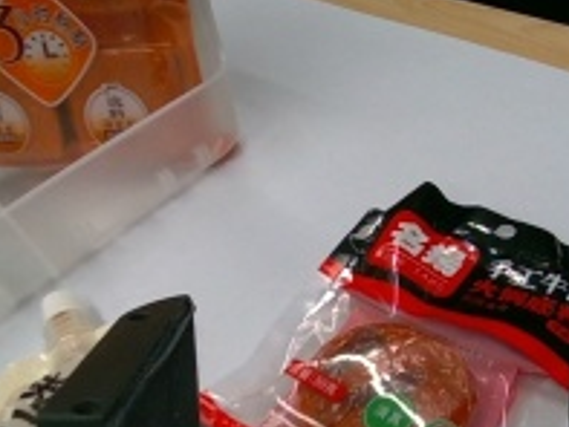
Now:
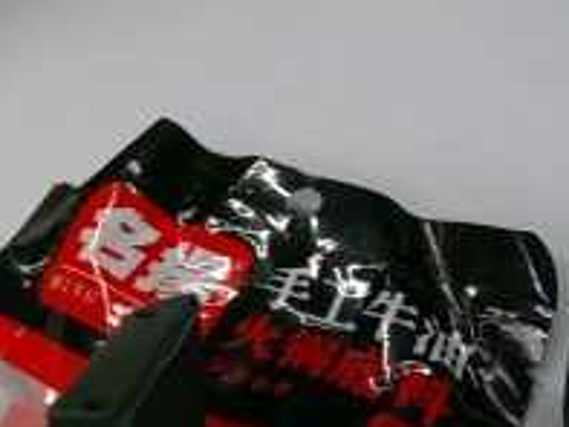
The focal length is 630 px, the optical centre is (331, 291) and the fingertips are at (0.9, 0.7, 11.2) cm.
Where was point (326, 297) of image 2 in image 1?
[520, 274]
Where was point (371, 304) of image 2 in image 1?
[544, 278]
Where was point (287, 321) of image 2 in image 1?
[500, 283]
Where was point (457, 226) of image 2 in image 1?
out of view
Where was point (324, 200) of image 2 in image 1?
[517, 231]
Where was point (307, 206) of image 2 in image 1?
[507, 233]
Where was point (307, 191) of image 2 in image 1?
[508, 226]
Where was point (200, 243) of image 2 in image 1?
[451, 244]
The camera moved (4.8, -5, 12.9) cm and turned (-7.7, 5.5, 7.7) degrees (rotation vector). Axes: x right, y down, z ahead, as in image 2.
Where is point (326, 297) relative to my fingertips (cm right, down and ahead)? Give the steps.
Same point in image 1: (520, 274)
Lens distortion: small
Corrected for the turn = (520, 274) rotated by (7.7, -5.5, -7.7) degrees = (449, 169)
Parallax in y = 169 - 297 = -128 px
Pixels from centre = 169 - 291 = -122 px
Depth = (focal length * move down - pixels from centre * move ahead) / parallax = (630 * (-5) - (-122) * 12.9) / (-128) = (-3150 - (-1573.8)) / (-128) = -1576.2 / (-128) = 12.3 cm
Right of the camera = (x - centre x) * depth / focal length = (326 - 331) * 12.3 / 630 = -0.1 cm
Down from the camera = (y - centre y) * depth / focal length = (297 - 291) * 12.3 / 630 = 0.1 cm
From the fingertips = (right, down, depth) - fingertips = (-0.1, 0.1, 12.3) - (0.9, 0.7, 11.2) = (-1.0, -0.6, 1.1) cm
Between the fingers? maybe
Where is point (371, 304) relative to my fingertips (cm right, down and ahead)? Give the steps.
Same point in image 1: (544, 278)
Lens distortion: small
Corrected for the turn = (544, 278) rotated by (7.7, -5.5, -7.7) degrees = (472, 170)
Parallax in y = 170 - 304 = -134 px
Pixels from centre = 170 - 291 = -121 px
Depth = (focal length * move down - pixels from centre * move ahead) / parallax = (630 * (-5) - (-121) * 12.9) / (-134) = (-3150 - (-1560.9)) / (-134) = -1589.1 / (-134) = 11.9 cm
Right of the camera = (x - centre x) * depth / focal length = (371 - 331) * 11.9 / 630 = 0.8 cm
Down from the camera = (y - centre y) * depth / focal length = (304 - 291) * 11.9 / 630 = 0.2 cm
From the fingertips = (right, down, depth) - fingertips = (0.8, 0.2, 11.9) - (0.9, 0.7, 11.2) = (-0.1, -0.5, 0.7) cm
Between the fingers? maybe
